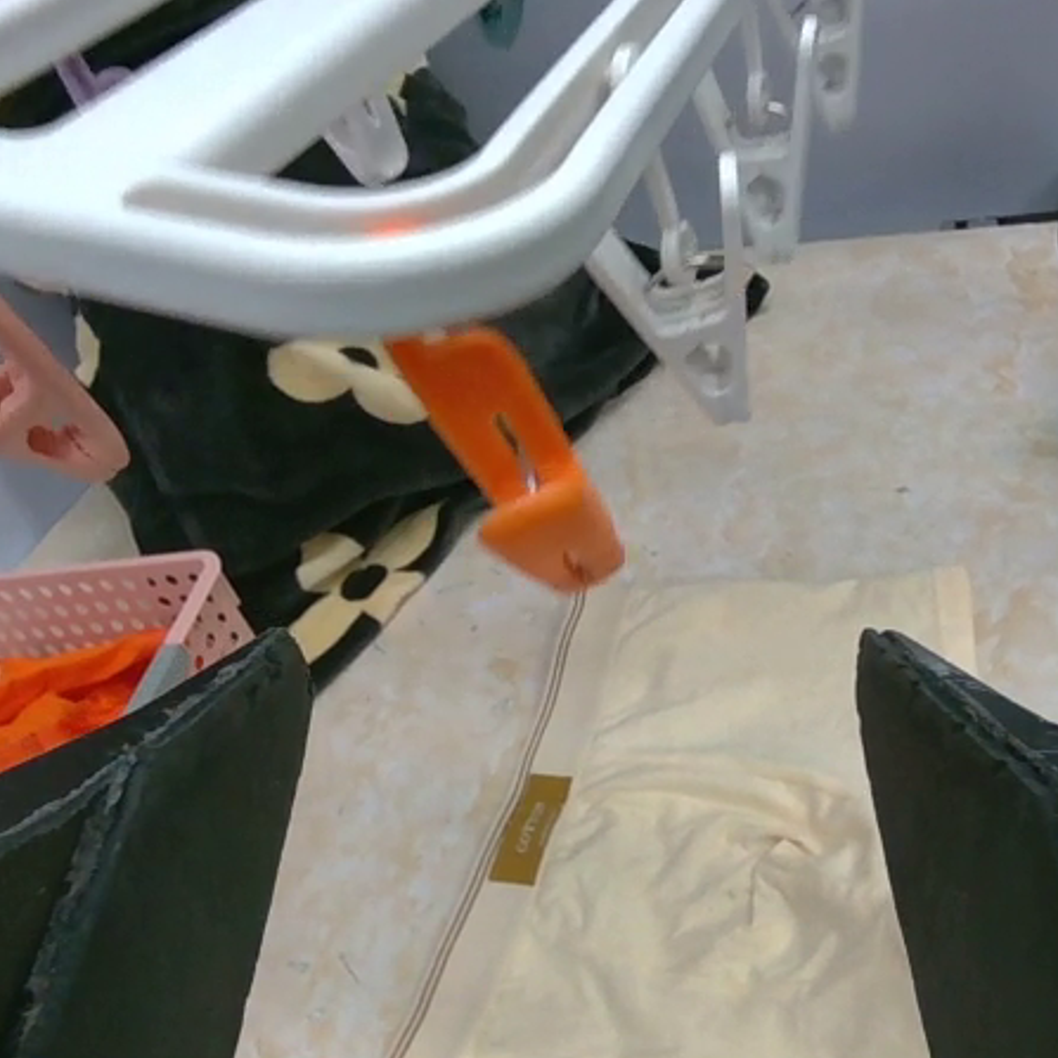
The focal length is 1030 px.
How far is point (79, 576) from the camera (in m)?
0.570
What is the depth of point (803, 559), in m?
0.545
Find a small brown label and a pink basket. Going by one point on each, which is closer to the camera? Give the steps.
Small brown label: at (545, 791), depth: about 47.6 cm
Pink basket: at (29, 614), depth: about 60.2 cm
Comparison: 47.6 < 60.2
Answer: small brown label
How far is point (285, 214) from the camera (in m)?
0.122
